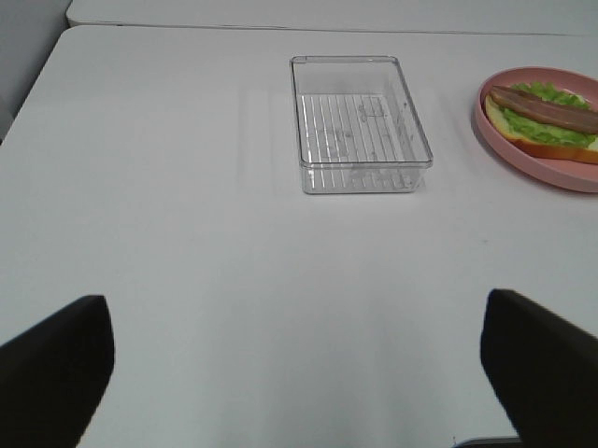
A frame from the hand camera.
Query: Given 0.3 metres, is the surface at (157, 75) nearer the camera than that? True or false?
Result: False
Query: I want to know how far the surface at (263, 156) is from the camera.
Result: 51.4 centimetres
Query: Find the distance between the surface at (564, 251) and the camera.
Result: 44.7 centimetres
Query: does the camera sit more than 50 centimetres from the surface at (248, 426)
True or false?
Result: False
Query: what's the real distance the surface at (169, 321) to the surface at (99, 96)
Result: 32.7 centimetres
